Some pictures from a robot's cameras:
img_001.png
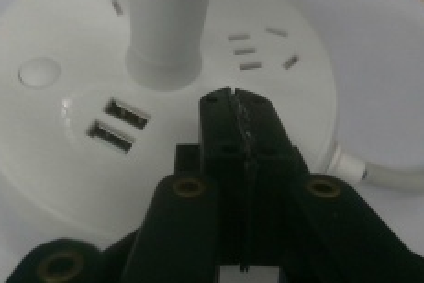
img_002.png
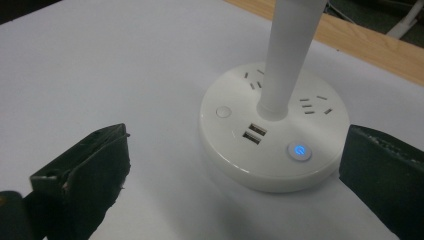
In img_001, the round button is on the left.
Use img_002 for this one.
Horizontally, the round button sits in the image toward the right.
